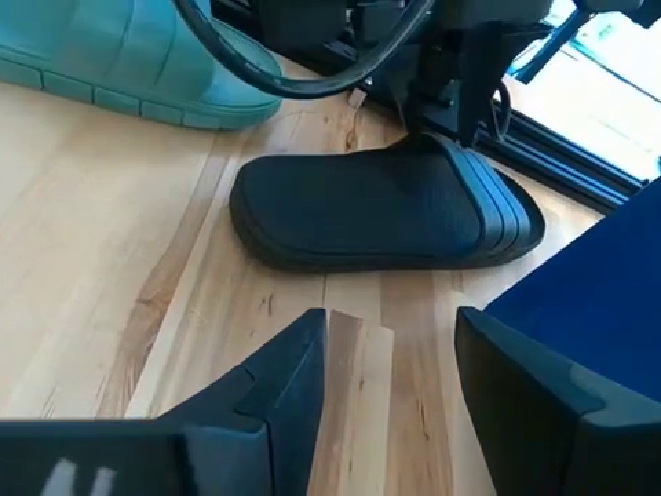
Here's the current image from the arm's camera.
Tell me the distance between the camera and the point at <225, 170>. (in centimeters) Digits only. -> 31.9
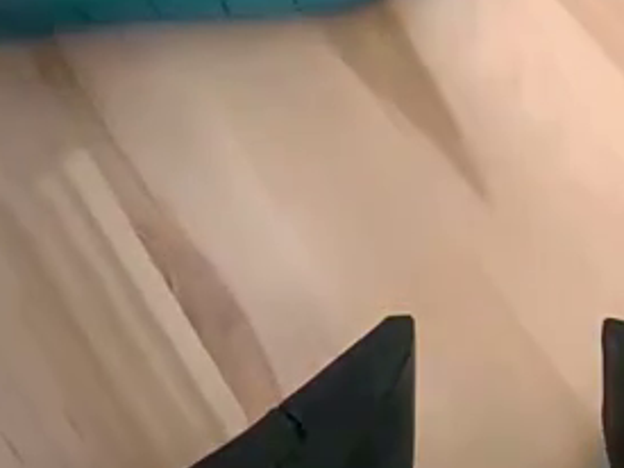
Tell me the distance between the camera and the point at <534, 201>. (in centimeters) Digits only. -> 25.1
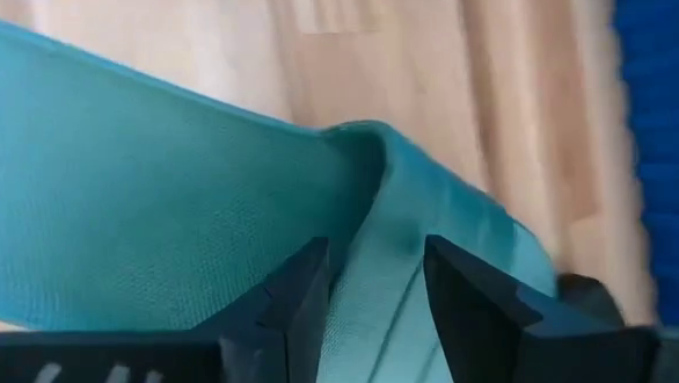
Tell me the distance between the camera and the point at <43, 145>. (in centimeters) Digits only. -> 12.0
